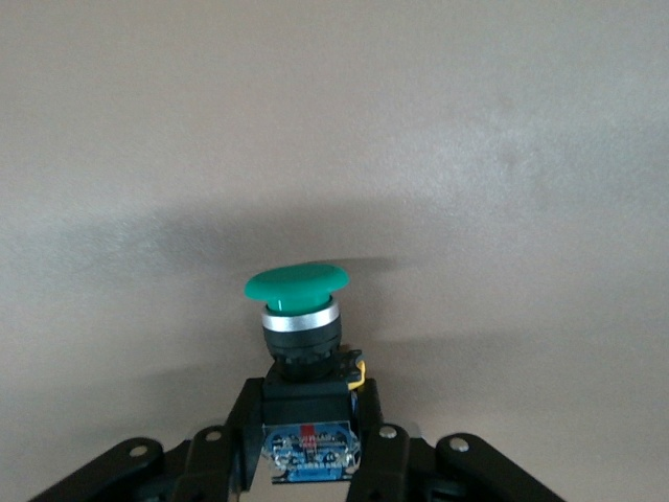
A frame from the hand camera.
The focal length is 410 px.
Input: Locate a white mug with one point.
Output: This photo doesn't show any white mug.
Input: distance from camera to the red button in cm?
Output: I can't find the red button in this picture.
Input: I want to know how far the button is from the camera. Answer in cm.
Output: 14.5 cm
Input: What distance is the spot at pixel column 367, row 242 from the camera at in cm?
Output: 17.1 cm
